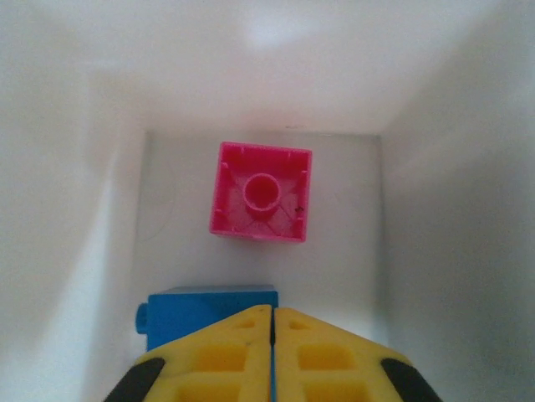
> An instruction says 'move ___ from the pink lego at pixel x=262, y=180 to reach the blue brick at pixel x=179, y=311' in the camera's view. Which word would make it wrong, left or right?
Right
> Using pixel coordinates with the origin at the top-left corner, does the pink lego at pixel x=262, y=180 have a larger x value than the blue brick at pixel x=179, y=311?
Yes
